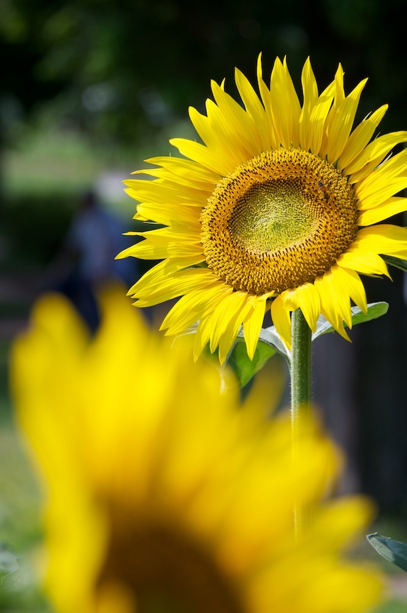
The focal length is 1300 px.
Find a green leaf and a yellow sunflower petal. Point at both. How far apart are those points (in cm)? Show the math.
Green leaf: pixel (355, 317), depth ≈ 90.7 cm
Yellow sunflower petal: pixel (307, 104), depth ≈ 89.6 cm
Difference across the image ≈ 15.2 cm
Depth difference = 90.7 - 89.6 = 1.1 cm
Total distance = √(difference across the image² + depth difference²) = √(15.2² + 1.1²) = 15.2 cm
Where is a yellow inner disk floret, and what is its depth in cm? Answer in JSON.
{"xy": [278, 222], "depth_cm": 92.8}
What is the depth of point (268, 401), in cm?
54.3
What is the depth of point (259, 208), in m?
0.940
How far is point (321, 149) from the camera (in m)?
0.905
